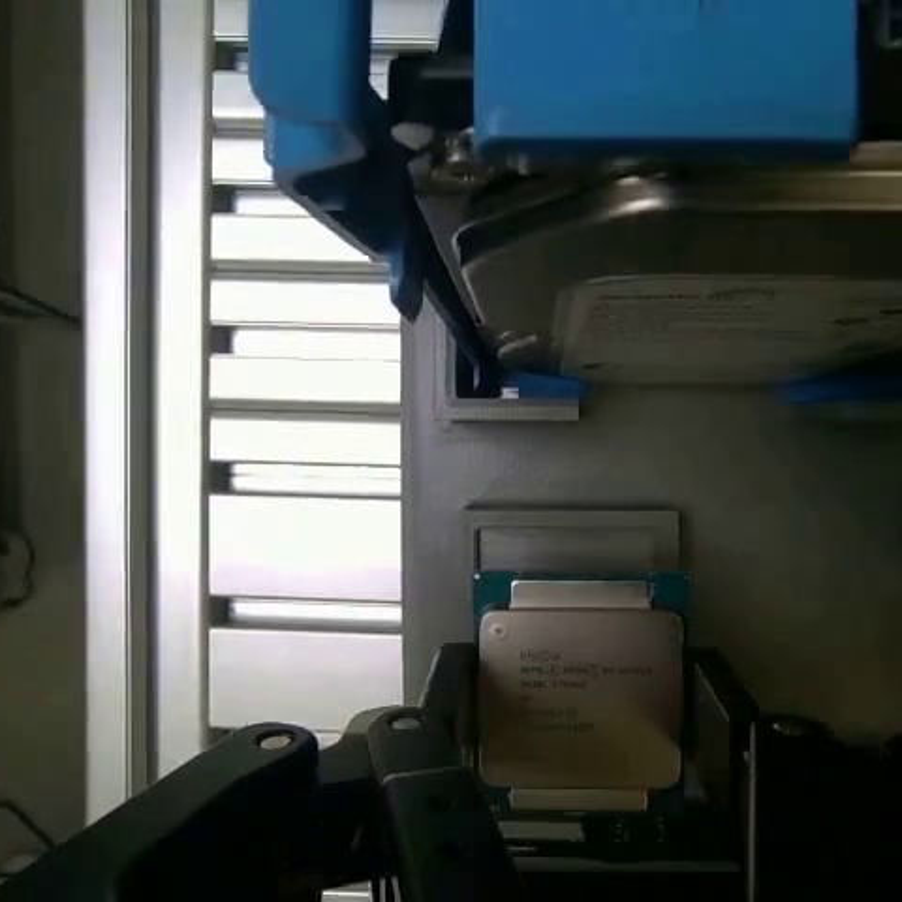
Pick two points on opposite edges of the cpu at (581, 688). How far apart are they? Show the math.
True span ≈ 4.5 cm
Endpoints: (581, 579), (581, 808)
Span in pixels = 808 - 579 = 229 px
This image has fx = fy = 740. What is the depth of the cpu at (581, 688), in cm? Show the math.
Depth = focal length · true span / span in pixels = 740 · 4.5 / 229 = 14.5 cm
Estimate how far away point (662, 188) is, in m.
0.059
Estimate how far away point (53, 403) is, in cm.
105.4
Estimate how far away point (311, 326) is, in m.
0.212
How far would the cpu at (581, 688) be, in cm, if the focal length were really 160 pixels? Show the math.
Depth = focal length · true span / span in pixels = 160 · 4.5 / 229 = 3.1 cm
